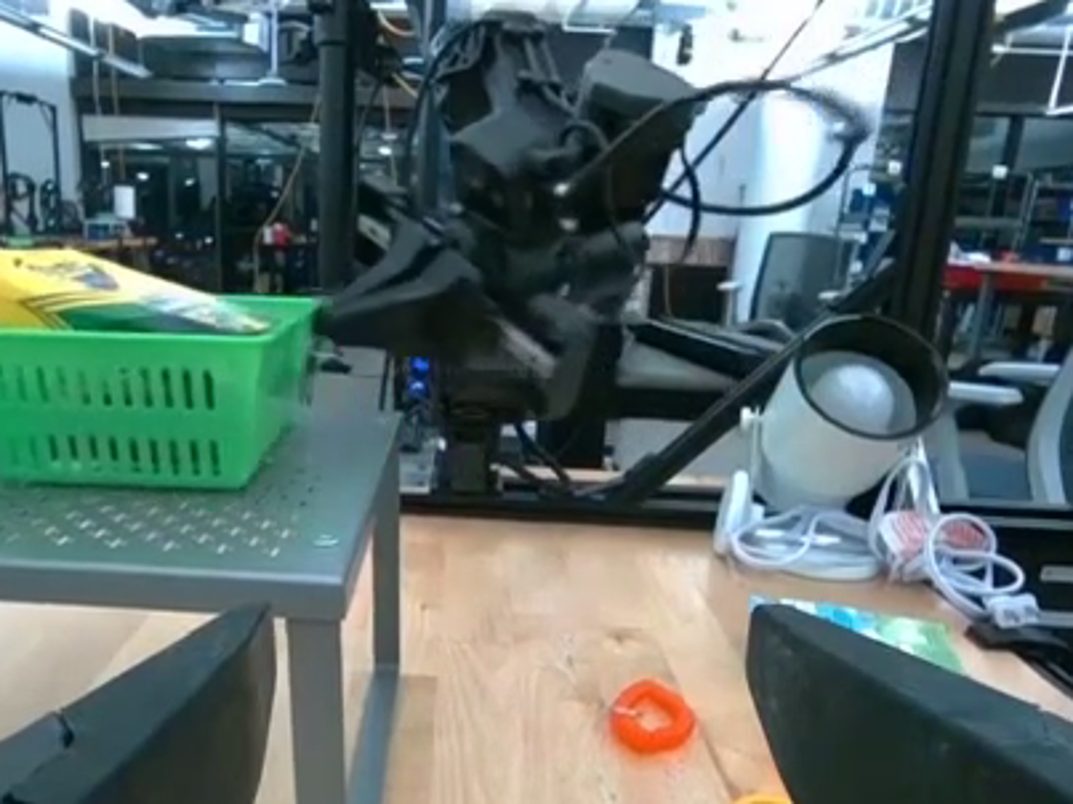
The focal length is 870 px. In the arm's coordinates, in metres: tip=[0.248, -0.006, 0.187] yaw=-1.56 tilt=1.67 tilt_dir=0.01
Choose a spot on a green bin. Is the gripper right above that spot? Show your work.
Green bin: pixel (105, 408)
Going straight down, the gripper lands: below the image
Offset right in the image ≈ -0.123 m
Offset up in the image ≈ 0.191 m
Image right, in the arm's axes = (cos(yaw), sin(yaw)) = (cos(-1.56), sin(-1.56)) = (0.011, -1.000)
Image up, in the arm's axes = (-sin(yaw), cos(yaw)) = (1.000, 0.011)
Move = offset right × image right + offset up × image up = -0.123 × (0.011, -1.000) + 0.191 × (1.000, 0.011) = (0.190, 0.125) m
New position = tip + move = (0.248, -0.006) + (0.190, 0.125) = (0.438, 0.119) m
Distance to move = √(0.190² + 0.125²) = 0.227 m
Lined up (within 0.02 m)? 0.227 ≥ 0.02, so no
